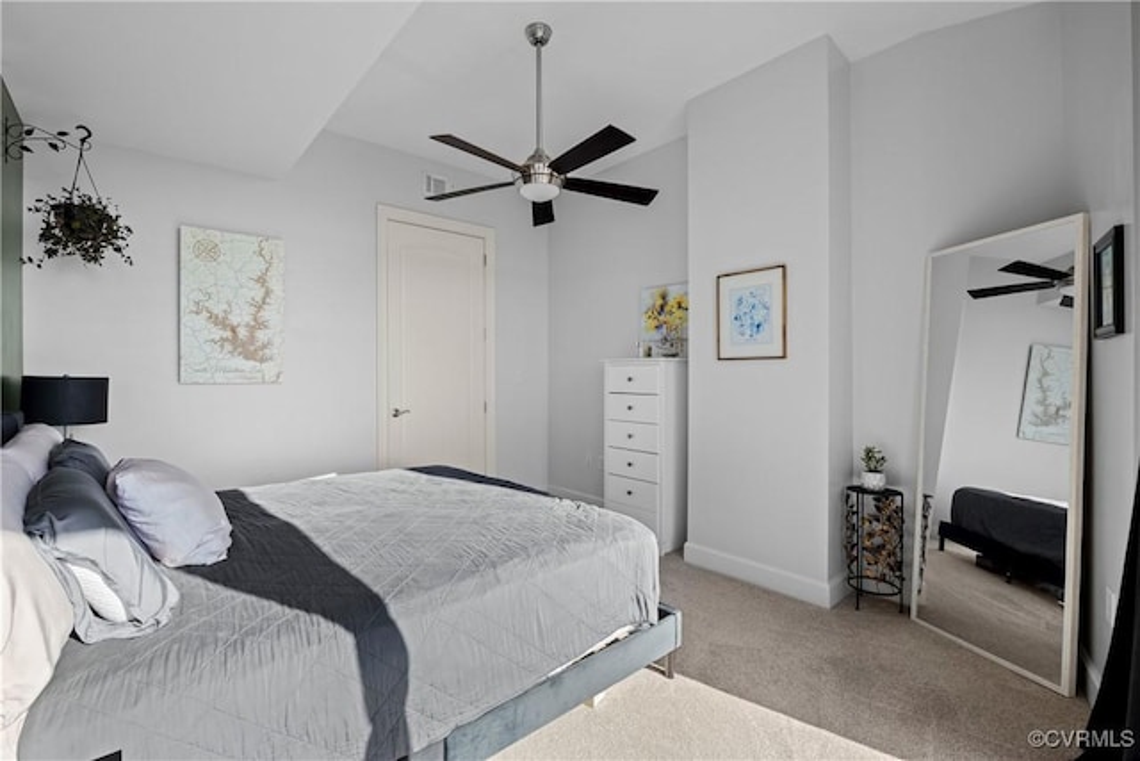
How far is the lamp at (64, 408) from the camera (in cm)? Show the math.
Endpoints: (20, 403), (109, 406)
Actual size ≈ 38.2 cm
Size in pixels = √((109 - 20)² + (406 - 403)²) = 89 px
Focal length ≈ 570 px
Distance from the camera = focal length · actual size / size in pixels = 570 · 38.2 / 89 = 244.7 cm
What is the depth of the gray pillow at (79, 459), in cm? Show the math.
Endpoints: (51, 450), (110, 469)
Actual size ≈ 20.7 cm
Size in pixels = √((110 - 51)² + (469 - 450)²) = 62 px
Distance from the camera = focal length · actual size / size in pixels = 570 · 20.7 / 62 = 190.3 cm
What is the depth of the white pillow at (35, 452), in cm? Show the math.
Endpoints: (57, 427), (22, 468)
Actual size ≈ 17.4 cm
Size in pixels = √((57 - 22)² + (468 - 427)²) = 54 px
Distance from the camera = focal length · actual size / size in pixels = 570 · 17.4 / 54 = 183.7 cm
